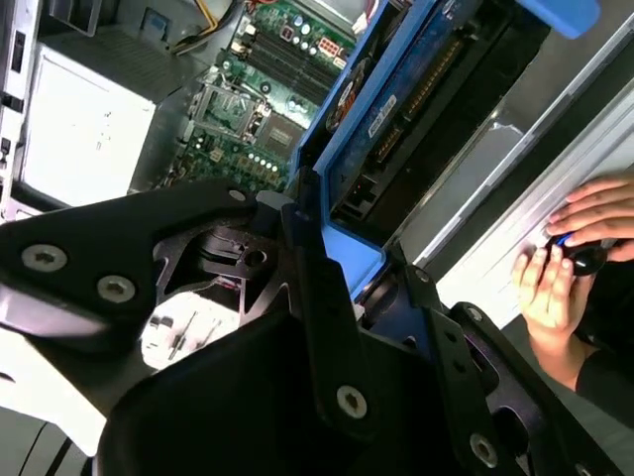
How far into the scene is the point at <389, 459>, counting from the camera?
6.7 centimeters
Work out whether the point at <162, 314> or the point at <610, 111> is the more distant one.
the point at <162, 314>
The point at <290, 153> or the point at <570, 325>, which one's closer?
the point at <290, 153>
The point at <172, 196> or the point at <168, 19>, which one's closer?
the point at <172, 196>
